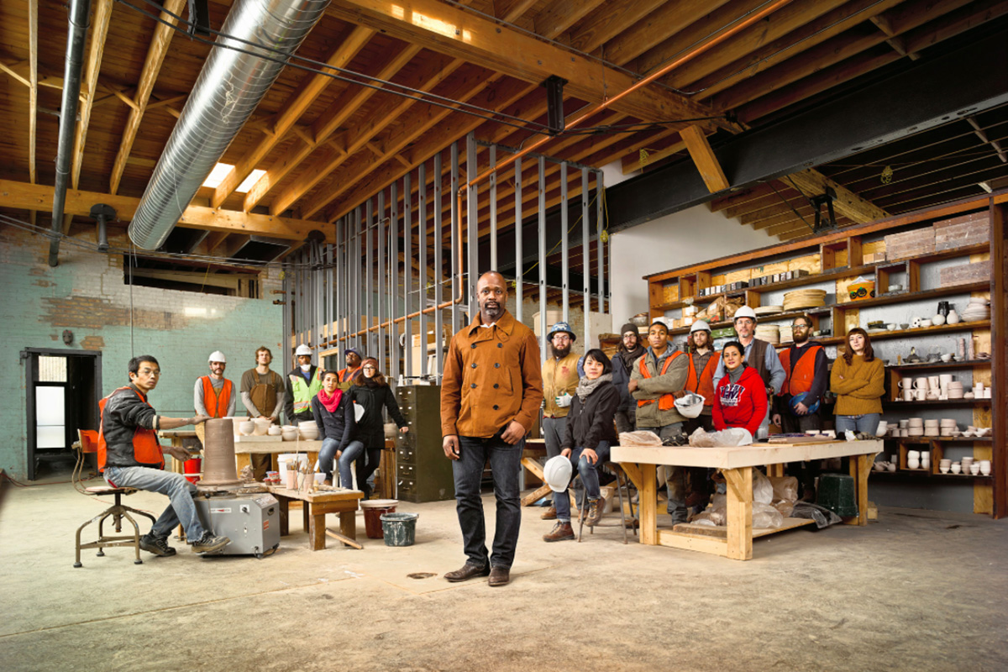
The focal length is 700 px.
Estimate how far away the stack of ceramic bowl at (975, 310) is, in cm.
625.8
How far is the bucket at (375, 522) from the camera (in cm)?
525.4
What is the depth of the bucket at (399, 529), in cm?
493.8
